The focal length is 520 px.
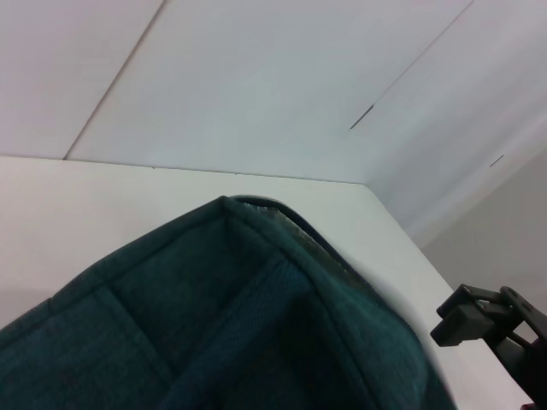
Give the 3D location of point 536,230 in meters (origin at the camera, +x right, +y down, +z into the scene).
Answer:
(0.776, 0.066, 1.520)

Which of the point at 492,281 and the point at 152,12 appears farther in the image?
the point at 492,281

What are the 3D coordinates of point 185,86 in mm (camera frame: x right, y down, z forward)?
(-72, -105, 452)

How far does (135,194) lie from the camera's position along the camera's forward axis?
0.49 meters

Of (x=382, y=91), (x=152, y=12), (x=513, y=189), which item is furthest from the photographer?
(x=513, y=189)

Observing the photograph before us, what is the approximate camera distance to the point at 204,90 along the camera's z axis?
0.47m

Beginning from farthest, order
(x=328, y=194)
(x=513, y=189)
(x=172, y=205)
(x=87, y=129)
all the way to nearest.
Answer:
(x=513, y=189) → (x=328, y=194) → (x=172, y=205) → (x=87, y=129)

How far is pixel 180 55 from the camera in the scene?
0.42 m

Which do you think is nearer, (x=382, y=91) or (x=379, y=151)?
(x=382, y=91)

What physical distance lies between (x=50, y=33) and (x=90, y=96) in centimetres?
6.9

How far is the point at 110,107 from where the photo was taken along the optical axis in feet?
1.40

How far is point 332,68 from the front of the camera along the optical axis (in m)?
0.55

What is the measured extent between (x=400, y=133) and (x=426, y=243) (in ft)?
3.02

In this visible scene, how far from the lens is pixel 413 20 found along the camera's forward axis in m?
0.56

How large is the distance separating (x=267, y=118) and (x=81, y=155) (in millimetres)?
199

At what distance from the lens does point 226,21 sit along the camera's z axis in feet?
1.36

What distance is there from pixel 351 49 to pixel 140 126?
0.752 ft

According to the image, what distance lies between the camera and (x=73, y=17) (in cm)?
34.1

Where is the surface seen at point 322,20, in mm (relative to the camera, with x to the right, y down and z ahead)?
(50, -169, 475)

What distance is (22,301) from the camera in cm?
33.8

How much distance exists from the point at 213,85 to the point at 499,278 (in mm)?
1372

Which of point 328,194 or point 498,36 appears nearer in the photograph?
point 498,36

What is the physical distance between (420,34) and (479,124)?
17.17 inches
